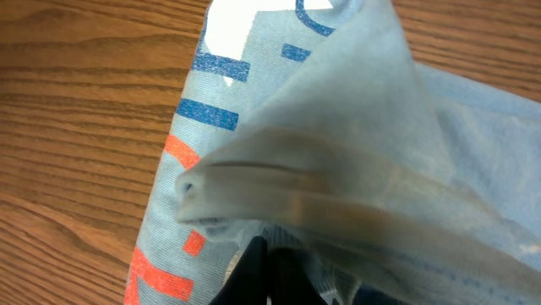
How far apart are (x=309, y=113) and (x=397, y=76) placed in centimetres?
4.2

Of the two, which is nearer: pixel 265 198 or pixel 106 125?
pixel 265 198

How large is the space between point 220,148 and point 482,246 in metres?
0.118

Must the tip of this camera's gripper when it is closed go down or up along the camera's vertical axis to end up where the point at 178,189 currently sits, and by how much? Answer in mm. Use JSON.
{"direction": "up", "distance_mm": 19}

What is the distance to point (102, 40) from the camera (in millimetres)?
161

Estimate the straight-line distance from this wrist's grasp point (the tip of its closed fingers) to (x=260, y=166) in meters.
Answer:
0.033

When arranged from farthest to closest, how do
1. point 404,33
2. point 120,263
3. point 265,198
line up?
point 120,263 → point 404,33 → point 265,198

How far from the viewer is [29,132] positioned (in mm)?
169

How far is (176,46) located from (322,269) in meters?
0.136

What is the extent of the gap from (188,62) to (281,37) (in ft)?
0.207

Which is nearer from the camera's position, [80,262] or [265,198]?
[265,198]

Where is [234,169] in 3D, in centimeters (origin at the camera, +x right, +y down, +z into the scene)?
(-1.3, 0.7, 10.9)

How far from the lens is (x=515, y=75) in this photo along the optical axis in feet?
0.403

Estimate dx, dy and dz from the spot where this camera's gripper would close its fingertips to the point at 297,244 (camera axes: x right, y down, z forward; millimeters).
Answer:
(12, 2, 13)

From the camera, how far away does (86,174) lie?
16.2 cm

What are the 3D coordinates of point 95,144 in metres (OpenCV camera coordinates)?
(-0.102, -0.004, 0.161)

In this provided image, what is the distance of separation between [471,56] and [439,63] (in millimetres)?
14

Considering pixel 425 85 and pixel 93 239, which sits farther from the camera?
pixel 93 239

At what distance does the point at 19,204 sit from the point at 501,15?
0.929 ft

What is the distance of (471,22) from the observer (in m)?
0.126

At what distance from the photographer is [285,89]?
11.4cm

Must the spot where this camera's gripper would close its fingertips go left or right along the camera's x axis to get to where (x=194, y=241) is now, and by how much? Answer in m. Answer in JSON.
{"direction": "left", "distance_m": 0.029}

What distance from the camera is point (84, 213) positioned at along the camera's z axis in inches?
6.37

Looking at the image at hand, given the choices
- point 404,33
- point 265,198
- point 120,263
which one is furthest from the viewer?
point 120,263

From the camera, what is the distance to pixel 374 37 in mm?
117

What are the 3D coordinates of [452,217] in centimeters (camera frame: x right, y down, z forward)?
(7.8, 2.8, 11.5)

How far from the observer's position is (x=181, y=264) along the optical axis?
10.9 cm
